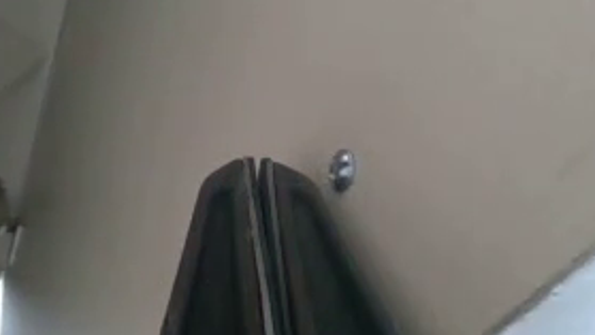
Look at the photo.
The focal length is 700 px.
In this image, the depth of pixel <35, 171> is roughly 20.2 in.
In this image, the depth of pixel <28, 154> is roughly 20.7 in.
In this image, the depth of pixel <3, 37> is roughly 19.2 in.
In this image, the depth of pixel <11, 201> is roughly 21.4 in.
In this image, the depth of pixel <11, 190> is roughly 21.4 in.
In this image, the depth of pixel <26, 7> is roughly 18.9 in.
